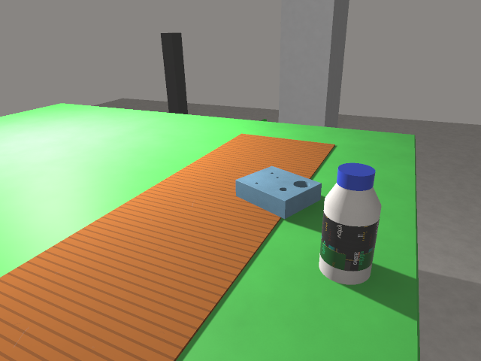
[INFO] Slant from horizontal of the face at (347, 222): 90°
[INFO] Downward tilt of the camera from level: 24°
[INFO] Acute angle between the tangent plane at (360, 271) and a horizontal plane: 89°
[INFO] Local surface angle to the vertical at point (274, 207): 0°
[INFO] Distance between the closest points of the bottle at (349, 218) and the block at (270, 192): 77 mm
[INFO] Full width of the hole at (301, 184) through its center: 21 mm
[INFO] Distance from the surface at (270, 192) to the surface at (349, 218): 151 mm
